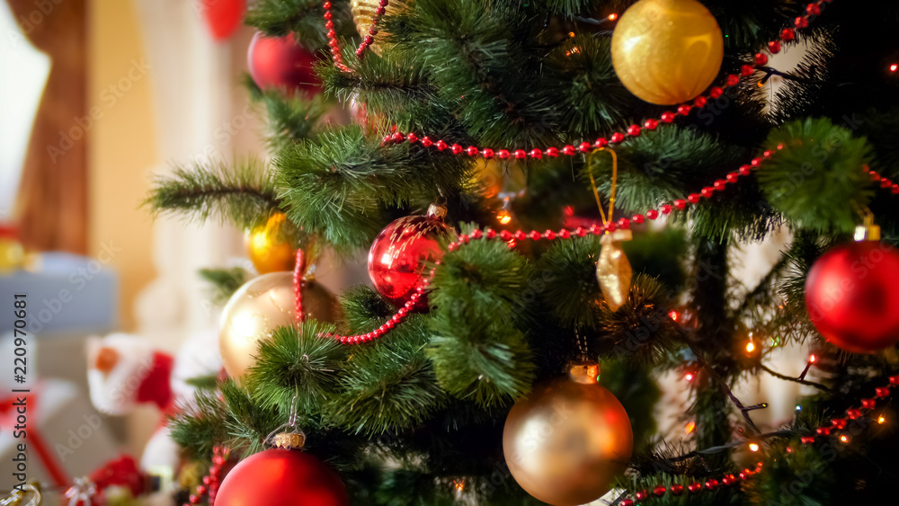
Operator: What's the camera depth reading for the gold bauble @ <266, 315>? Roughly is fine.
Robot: about 488 mm
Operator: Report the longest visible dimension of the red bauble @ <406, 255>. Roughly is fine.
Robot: about 59 mm
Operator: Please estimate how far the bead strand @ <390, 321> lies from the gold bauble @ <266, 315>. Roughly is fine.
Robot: about 103 mm
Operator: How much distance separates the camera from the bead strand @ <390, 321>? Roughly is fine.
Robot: about 431 mm
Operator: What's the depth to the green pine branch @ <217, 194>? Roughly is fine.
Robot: about 504 mm
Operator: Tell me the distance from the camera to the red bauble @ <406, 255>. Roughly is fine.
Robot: about 421 mm
